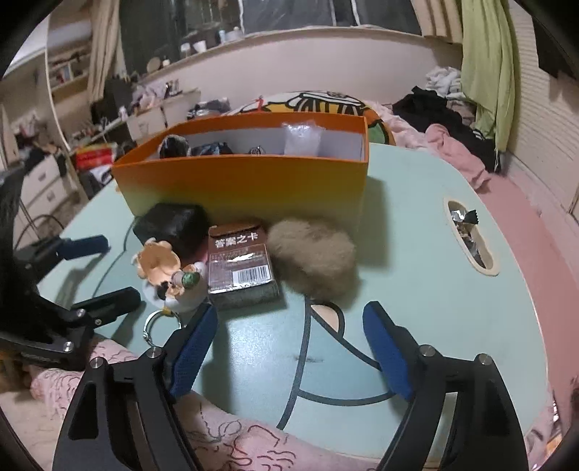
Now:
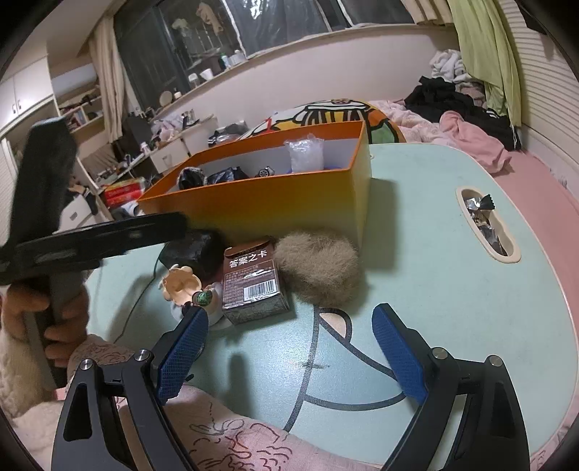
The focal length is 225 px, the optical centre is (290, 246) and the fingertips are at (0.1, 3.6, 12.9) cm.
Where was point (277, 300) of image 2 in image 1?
[269, 287]
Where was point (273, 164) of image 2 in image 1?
[265, 144]
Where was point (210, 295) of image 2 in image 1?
[197, 277]
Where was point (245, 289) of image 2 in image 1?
[234, 273]
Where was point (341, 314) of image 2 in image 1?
[334, 307]
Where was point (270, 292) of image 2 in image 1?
[263, 279]
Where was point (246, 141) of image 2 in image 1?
[236, 118]
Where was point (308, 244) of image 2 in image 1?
[306, 231]
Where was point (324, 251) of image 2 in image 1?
[322, 241]
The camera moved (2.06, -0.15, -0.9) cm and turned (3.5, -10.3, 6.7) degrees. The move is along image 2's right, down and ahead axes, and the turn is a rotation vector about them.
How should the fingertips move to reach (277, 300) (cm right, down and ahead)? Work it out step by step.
Match in image 1: (269, 287)
Lens distortion: small
Without the rotation = (269, 287) rotated by (-3.5, 10.3, -6.7) degrees = (315, 301)
Parallax in x = 315 - 277 = 38 px
Pixels from centre = 315 - 290 = 25 px
Depth = (focal length * move right - pixels from centre * move ahead) / parallax = (225 * 2.06 - 25 * (-0.9)) / 38 = (463.5 - (-22.5)) / 38 = 486 / 38 = 12.8 cm
Right of the camera = (x - centre x) * depth / focal length = (277 - 290) * 12.8 / 225 = -0.7 cm
Down from the camera = (y - centre y) * depth / focal length = (300 - 246) * 12.8 / 225 = 3.1 cm
From the fingertips = (right, down, depth) - fingertips = (-0.7, 3.1, 12.8) - (0.1, 3.6, 12.9) = (-0.8, -0.5, -0.1) cm
Would the fingertips close on that exact spot? yes
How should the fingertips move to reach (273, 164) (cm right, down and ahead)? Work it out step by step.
Match in image 1: (265, 144)
Lens distortion: too large to triangulate
Estimated depth: about 24.4 cm
Right of the camera: about -1.9 cm
Down from the camera: about -9.3 cm
From the fingertips = (right, down, depth) - fingertips = (-1.9, -9.3, 24.4) - (0.1, 3.6, 12.9) = (-2.0, -12.9, 11.5) cm
Would the fingertips close on that exact spot? no
